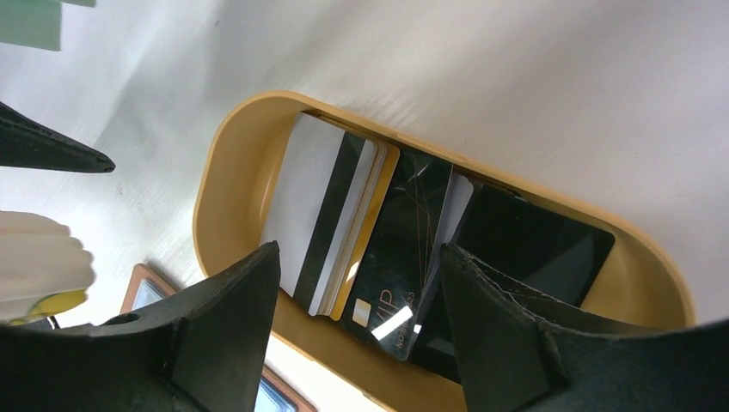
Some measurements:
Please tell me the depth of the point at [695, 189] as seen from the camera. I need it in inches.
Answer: 5.3
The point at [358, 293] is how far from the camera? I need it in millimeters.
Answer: 169
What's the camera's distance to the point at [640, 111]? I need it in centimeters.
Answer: 13.9
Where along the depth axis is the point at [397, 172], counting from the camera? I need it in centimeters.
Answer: 15.6
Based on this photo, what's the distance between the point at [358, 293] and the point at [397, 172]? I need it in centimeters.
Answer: 5.8
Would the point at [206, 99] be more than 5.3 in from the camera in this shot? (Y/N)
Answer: Y
